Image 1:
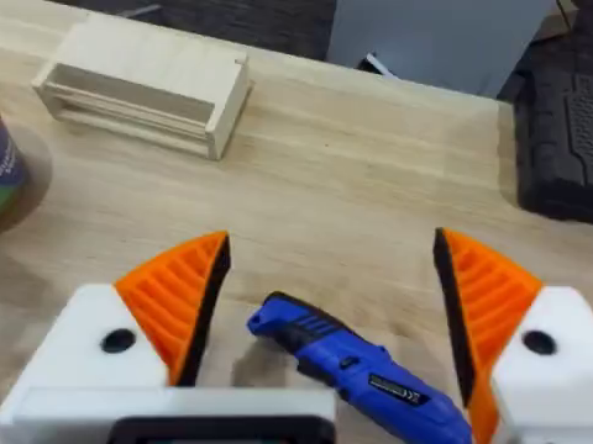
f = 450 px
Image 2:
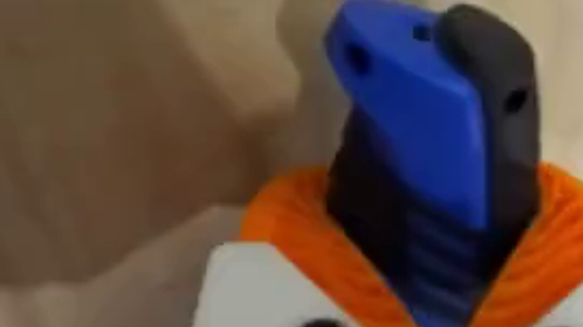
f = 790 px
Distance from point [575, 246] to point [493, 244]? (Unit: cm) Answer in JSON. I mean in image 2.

{"answer_cm": 1.8}

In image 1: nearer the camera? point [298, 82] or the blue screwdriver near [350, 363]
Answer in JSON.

{"answer": "blue screwdriver near [350, 363]"}

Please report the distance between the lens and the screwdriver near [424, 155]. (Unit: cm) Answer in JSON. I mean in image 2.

{"answer_cm": 16.0}

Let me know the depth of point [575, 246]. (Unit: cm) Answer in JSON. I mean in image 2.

{"answer_cm": 15.0}

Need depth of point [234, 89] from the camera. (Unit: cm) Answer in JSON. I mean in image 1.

{"answer_cm": 47.0}

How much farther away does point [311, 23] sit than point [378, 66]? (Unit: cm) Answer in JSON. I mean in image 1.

{"answer_cm": 26.2}

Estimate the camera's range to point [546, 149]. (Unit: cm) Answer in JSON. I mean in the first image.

{"answer_cm": 44.6}

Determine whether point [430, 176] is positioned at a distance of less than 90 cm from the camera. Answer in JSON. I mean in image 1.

{"answer": true}

